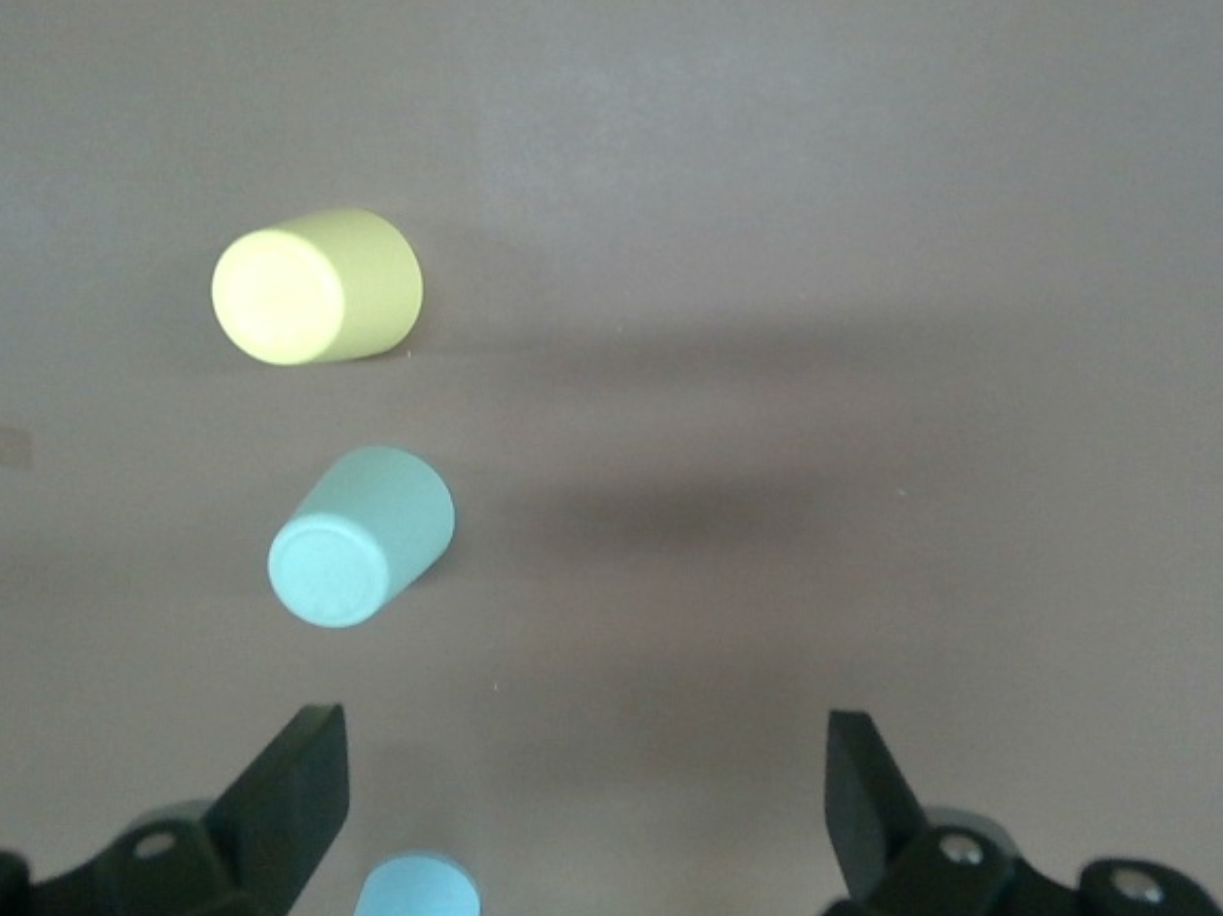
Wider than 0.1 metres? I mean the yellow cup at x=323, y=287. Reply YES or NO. NO
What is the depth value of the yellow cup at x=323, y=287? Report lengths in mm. 333 millimetres
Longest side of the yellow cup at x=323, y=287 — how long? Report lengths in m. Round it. 0.10 metres
